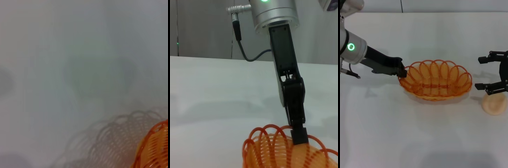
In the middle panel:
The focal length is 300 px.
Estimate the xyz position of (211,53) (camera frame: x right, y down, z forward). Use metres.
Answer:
(-0.265, -0.192, 1.902)

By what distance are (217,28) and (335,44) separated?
34.70 inches

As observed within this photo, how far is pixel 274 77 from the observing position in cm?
72.0

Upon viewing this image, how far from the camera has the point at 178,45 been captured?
73.45 inches

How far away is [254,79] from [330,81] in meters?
0.19

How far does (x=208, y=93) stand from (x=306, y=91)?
0.22 metres

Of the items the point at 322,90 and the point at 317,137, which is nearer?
the point at 317,137

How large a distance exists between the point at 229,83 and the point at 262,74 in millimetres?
102

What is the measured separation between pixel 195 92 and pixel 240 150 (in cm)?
19.6

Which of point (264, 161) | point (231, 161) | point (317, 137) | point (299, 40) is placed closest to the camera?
point (264, 161)

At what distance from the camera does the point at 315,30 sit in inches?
53.82

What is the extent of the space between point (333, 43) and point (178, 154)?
0.89 metres

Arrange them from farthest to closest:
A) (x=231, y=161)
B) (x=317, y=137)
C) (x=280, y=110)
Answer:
(x=280, y=110) → (x=317, y=137) → (x=231, y=161)

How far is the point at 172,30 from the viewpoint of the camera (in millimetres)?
1824

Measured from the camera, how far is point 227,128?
499 mm

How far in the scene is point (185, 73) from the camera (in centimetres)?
67.8

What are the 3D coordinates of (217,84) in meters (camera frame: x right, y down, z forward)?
(-0.077, 0.002, 0.645)

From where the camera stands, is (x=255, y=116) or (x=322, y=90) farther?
(x=322, y=90)

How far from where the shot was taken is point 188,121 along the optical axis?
1.660 ft

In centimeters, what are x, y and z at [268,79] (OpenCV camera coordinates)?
(3.4, -1.1, 70.6)

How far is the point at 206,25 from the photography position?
1.81 m

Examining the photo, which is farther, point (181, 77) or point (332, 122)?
point (181, 77)

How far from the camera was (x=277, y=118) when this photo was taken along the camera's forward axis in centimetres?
54.6
